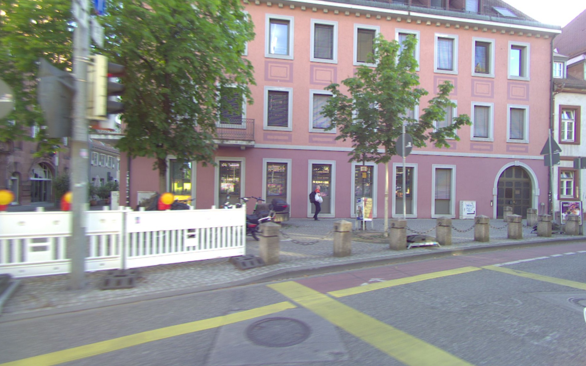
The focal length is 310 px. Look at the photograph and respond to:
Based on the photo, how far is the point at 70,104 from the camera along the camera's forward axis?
173 inches

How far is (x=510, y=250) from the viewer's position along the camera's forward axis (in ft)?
26.6

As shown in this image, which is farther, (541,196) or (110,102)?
(541,196)

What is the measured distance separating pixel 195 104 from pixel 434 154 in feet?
45.9

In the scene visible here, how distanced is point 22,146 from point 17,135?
23.7 metres

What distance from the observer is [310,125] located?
16.5 metres

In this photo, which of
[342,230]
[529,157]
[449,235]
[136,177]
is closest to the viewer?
[342,230]

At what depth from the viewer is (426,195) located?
17.6 meters

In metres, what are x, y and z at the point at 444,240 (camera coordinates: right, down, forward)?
(4.14, 1.50, 8.41)

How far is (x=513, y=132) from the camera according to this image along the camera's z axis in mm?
18732

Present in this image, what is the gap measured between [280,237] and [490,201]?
1524 centimetres

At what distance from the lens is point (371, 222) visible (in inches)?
555

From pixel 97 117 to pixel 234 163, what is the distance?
11.3 m

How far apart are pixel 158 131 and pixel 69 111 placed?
4219mm

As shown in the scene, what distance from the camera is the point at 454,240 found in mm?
8799

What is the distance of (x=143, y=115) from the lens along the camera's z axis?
841 centimetres

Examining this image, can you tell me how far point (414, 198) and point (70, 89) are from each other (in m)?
16.6

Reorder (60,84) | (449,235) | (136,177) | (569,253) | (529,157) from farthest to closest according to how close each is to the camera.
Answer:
(529,157) → (136,177) → (449,235) → (569,253) → (60,84)

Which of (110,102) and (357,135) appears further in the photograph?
(357,135)

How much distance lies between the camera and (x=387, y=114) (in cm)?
899

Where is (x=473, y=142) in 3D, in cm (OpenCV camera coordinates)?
(1056, -230, 1810)

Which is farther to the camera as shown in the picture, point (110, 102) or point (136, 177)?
point (136, 177)

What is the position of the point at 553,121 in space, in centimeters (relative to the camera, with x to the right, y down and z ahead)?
(1607, -363, 1900)
